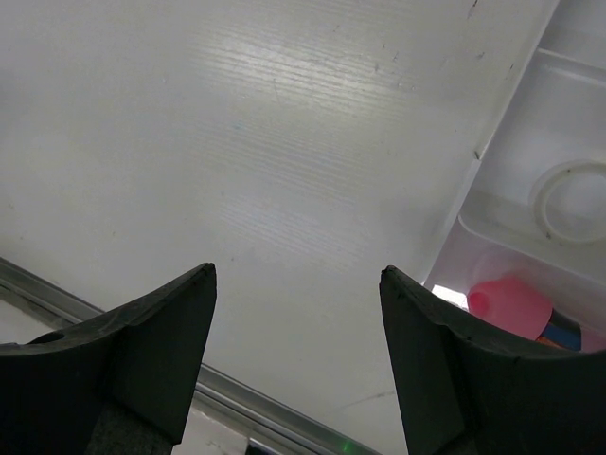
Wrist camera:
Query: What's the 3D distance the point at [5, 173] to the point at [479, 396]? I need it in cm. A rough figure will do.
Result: About 54 centimetres.
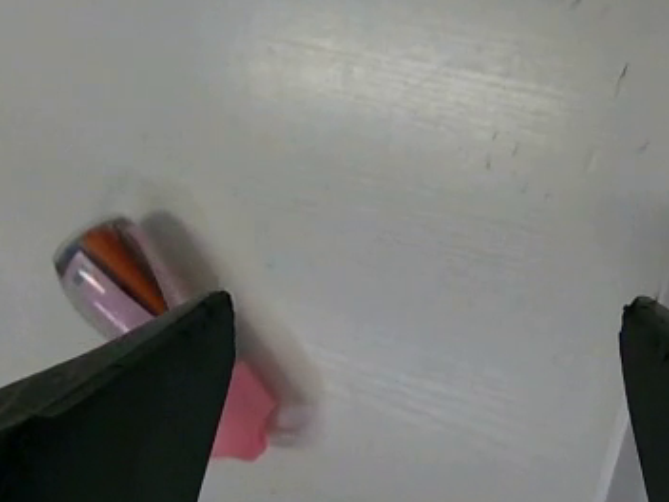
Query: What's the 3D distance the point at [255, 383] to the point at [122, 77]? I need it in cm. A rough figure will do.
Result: About 17 centimetres.
